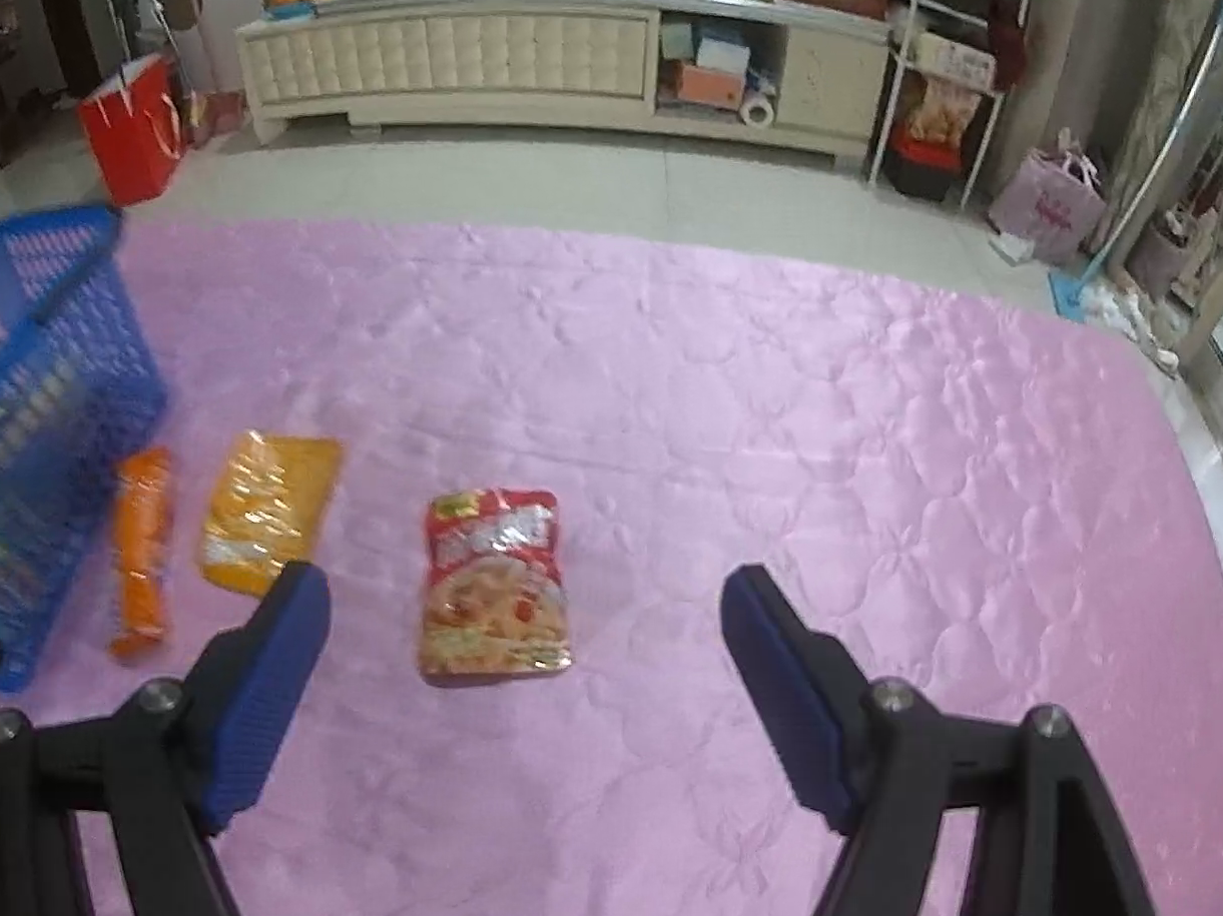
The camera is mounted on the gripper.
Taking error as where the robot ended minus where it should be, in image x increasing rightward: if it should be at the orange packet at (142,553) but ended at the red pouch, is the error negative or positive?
positive
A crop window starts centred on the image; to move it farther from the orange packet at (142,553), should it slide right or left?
right
